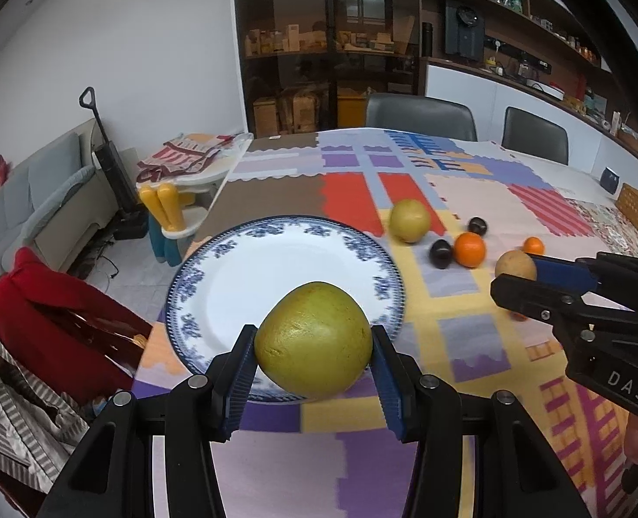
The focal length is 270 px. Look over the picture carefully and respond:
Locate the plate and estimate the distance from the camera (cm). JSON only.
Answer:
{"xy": [237, 272], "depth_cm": 25.9}

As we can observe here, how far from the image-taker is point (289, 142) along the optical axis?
0.580 metres

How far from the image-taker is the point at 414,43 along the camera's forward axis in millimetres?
880

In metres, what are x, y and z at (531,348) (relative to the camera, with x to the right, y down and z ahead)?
(0.200, 0.083, 0.183)

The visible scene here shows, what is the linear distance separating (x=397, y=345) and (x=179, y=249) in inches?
54.20

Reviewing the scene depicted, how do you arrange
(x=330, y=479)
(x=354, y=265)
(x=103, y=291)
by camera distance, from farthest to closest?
(x=103, y=291), (x=354, y=265), (x=330, y=479)

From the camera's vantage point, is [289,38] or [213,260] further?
[289,38]

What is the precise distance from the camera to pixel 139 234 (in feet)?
4.957

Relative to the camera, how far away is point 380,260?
0.846ft

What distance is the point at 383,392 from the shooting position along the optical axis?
0.278ft

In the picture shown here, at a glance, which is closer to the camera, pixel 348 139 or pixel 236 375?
pixel 236 375

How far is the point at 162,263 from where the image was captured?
4.394 feet

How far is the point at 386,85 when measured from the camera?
1.197 meters

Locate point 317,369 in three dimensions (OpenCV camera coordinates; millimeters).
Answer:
(-1, 38, 88)

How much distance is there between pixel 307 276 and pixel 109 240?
2.005m

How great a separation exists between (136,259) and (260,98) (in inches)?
46.55

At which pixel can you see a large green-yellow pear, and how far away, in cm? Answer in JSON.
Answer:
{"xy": [313, 339], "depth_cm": 8.9}

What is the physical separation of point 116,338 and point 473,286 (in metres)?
0.419

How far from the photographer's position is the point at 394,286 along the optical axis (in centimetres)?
23.2
